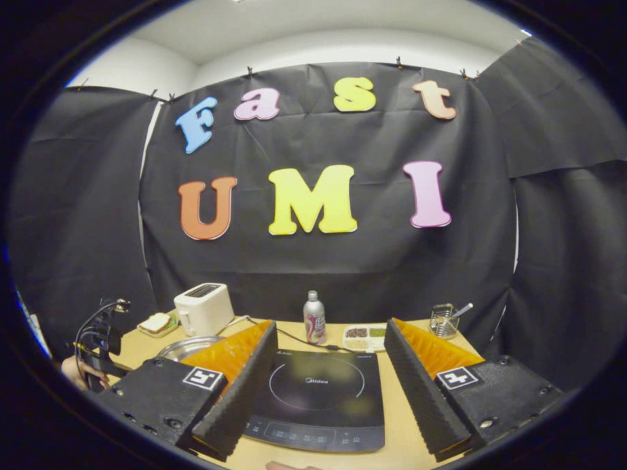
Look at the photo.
The vector from the surface at (x=425, y=243) to the surface at (x=357, y=131) has a length of 62 centimeters.
Measured from the camera, the surface at (x=497, y=132) is 68 centimeters away.
The distance between the lens and the surface at (x=514, y=278) is 66 centimeters.
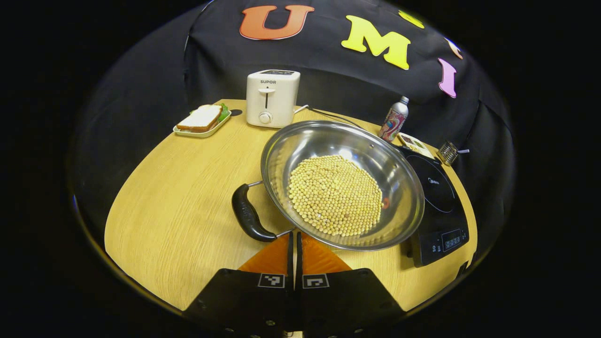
The vector from the surface at (x=283, y=102) to the surface at (x=396, y=175) has a length of 30 centimeters.
Measured from the camera, the surface at (x=283, y=102) is 31 centimeters away.
The distance between the lens and the surface at (x=205, y=201) is 19 centimeters.
